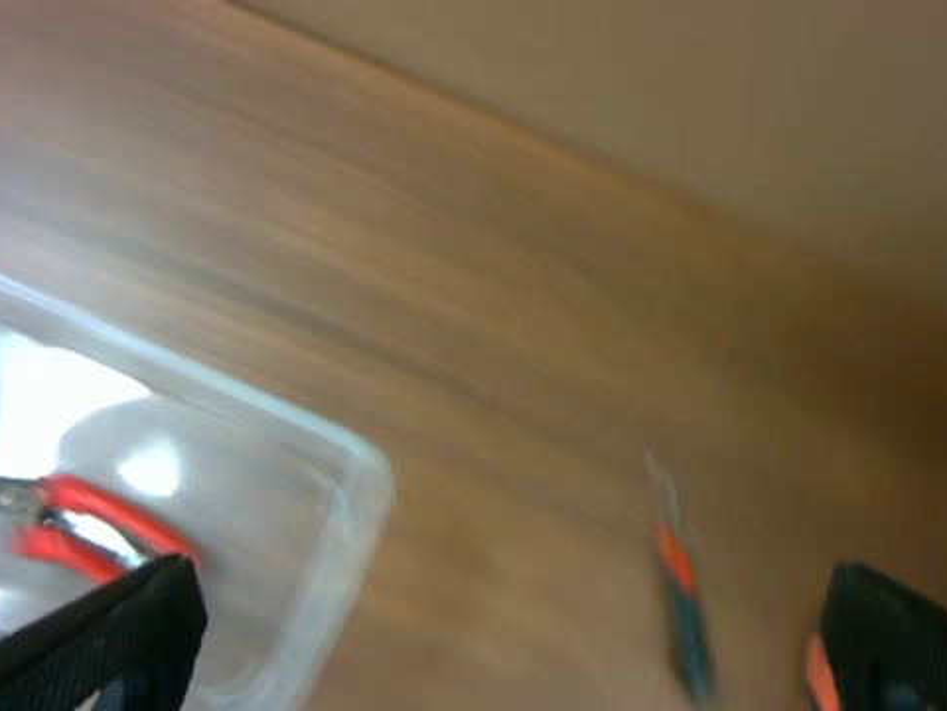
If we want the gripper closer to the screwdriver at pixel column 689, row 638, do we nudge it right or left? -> right
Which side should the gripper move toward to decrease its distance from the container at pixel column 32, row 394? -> left
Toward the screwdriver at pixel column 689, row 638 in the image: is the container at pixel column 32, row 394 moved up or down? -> down
